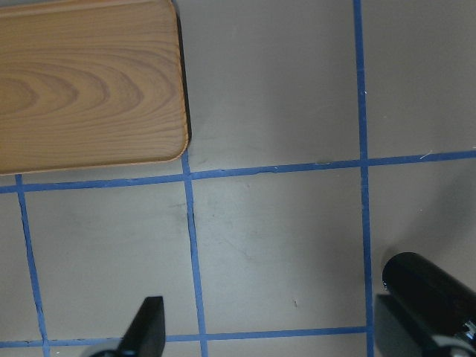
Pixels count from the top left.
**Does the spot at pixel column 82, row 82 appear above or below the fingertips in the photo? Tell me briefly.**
In the photo, the spot at pixel column 82, row 82 is above the fingertips.

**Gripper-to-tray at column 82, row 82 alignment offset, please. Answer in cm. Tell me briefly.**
22.6 cm left and 15.6 cm up, then it's aligned.

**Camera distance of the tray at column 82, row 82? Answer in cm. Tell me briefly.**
About 46.6 cm from the camera.

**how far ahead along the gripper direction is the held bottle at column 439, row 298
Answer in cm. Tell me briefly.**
16.9 cm along the approach axis.

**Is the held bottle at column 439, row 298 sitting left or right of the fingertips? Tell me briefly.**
Right, as far as I can tell.

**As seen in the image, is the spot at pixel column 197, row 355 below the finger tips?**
Yes.

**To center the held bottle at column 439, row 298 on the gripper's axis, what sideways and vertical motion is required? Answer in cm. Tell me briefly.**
Shift 18.3 cm right and 7.8 cm down.

